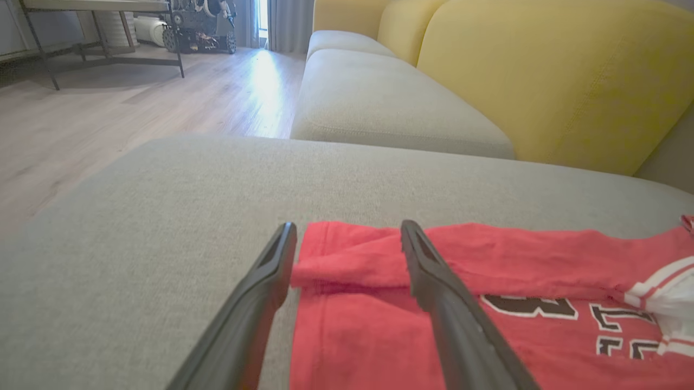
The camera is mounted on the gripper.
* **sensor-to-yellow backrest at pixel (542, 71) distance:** 64.0 centimetres
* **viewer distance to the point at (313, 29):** 253.9 centimetres
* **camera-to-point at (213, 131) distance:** 126.4 centimetres
